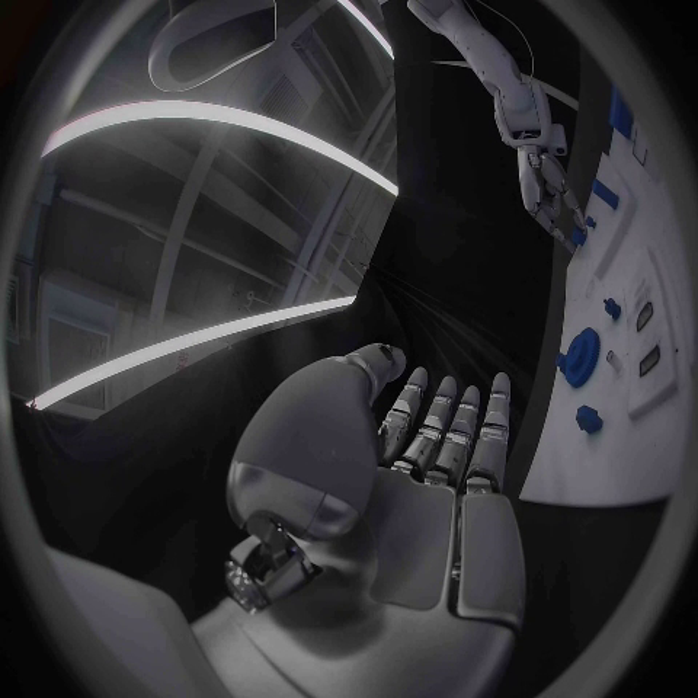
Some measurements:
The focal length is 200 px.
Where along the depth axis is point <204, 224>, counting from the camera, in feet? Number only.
4.5
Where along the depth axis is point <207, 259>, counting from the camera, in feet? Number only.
5.1
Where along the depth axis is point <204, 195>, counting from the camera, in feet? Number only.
4.1
